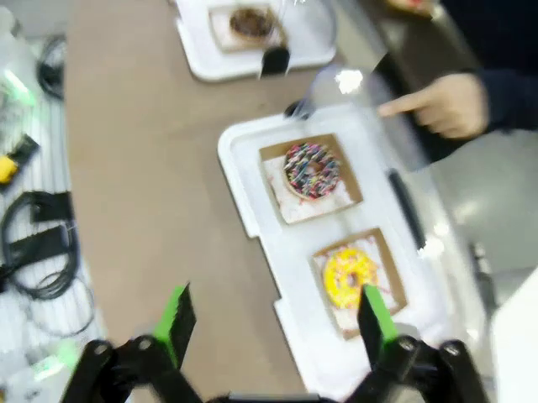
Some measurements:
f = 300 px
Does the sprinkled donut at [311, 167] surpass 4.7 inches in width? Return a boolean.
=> False
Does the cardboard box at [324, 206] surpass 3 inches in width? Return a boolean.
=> True
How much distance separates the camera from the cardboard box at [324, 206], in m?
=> 0.486
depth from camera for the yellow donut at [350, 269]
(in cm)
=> 43.7
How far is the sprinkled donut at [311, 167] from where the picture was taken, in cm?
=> 47.1
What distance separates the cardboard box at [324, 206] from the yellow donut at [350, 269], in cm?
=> 11.1
